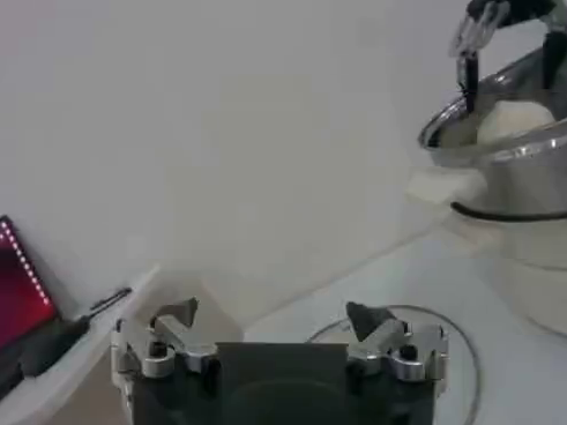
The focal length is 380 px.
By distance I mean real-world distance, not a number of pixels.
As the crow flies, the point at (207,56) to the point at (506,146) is 48.6 centimeters.
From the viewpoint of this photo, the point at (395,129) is 65.9 centimeters away.
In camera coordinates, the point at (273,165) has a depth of 68.3 centimeters.
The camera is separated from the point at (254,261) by 74.5 centimeters.
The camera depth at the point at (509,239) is 35.3 centimeters.
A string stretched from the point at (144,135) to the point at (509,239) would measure 57.4 centimeters.
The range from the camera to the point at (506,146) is 30.5 centimeters.
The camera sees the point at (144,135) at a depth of 67.0 centimeters.
